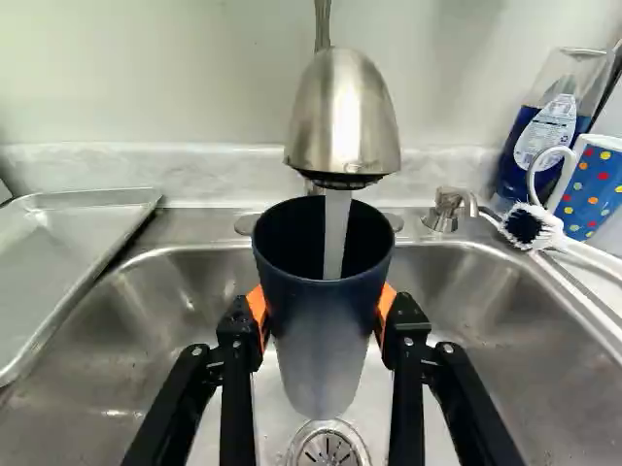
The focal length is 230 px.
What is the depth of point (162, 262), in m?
0.31
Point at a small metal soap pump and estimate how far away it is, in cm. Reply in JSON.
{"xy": [442, 212], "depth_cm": 36.3}
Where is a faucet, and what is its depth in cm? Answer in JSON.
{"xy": [346, 116], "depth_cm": 9.0}
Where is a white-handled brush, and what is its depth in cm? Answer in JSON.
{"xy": [533, 225], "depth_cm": 30.8}
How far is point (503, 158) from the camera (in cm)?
39.0
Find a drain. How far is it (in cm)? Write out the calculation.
Pixel: (328, 450)
Opposite edges: (291, 442), (363, 442)
Apparent span = 363 − 291 = 72 px
Actual span ≈ 10.1 cm
Distance from the camera = focal length × actual span ÷ apparent span = 230 × 10.1 ÷ 72 = 32.3 cm
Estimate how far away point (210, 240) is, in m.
0.33
